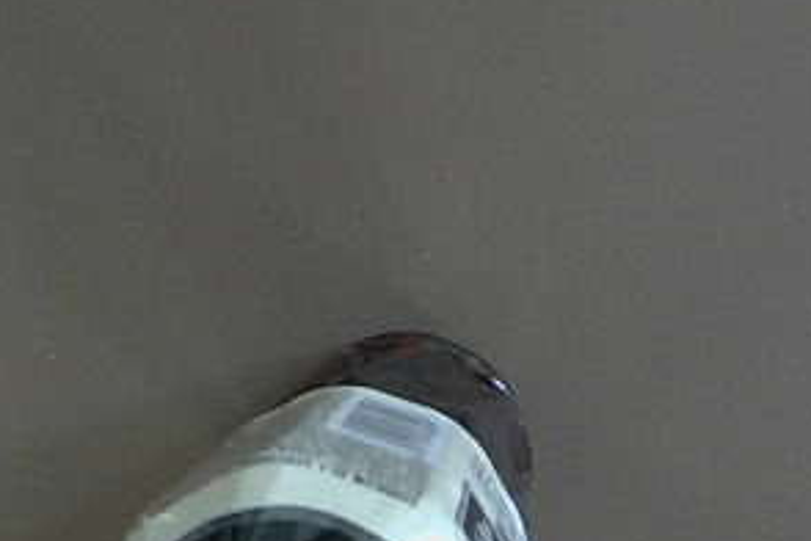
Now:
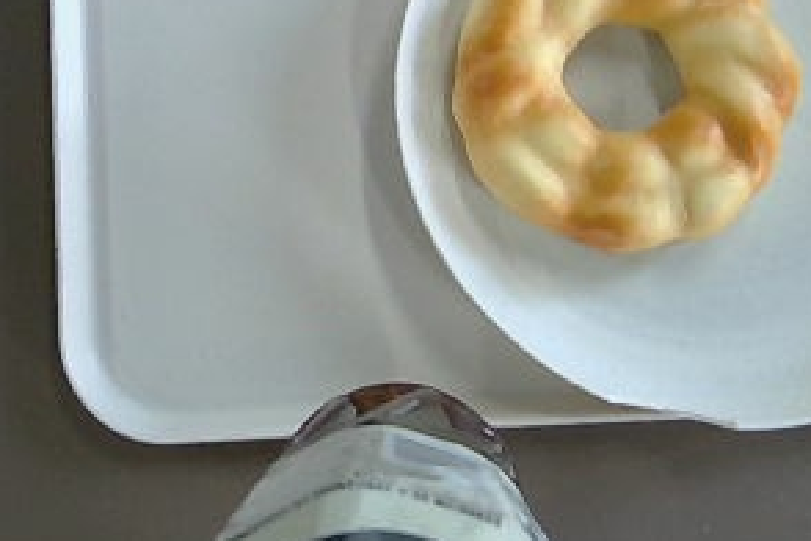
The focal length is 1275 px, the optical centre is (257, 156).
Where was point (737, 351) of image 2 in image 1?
out of view
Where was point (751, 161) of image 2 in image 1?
out of view
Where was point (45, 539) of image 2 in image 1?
out of view
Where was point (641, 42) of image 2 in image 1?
out of view
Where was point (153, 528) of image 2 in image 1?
out of view
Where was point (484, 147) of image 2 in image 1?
out of view
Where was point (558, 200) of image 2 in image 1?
out of view
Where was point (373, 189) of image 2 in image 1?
out of view
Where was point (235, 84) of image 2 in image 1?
out of view
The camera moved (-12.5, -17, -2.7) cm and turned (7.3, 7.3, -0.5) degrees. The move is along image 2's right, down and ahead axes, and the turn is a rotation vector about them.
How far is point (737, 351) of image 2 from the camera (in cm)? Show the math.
In image 1: out of view, so can't triangulate
Estimated depth ≈ 39.5 cm
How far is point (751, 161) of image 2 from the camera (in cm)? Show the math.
In image 1: out of view, so can't triangulate
Estimated depth ≈ 38.0 cm
